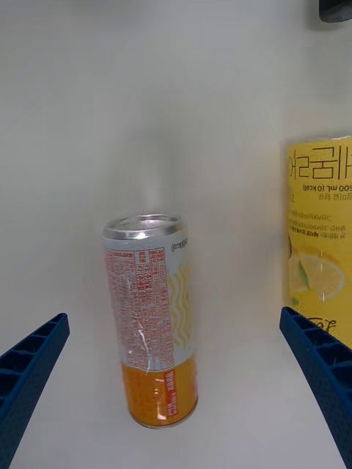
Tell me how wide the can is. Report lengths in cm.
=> Probably around 4.7cm.
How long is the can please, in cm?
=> I'd put the can at 14.0cm.
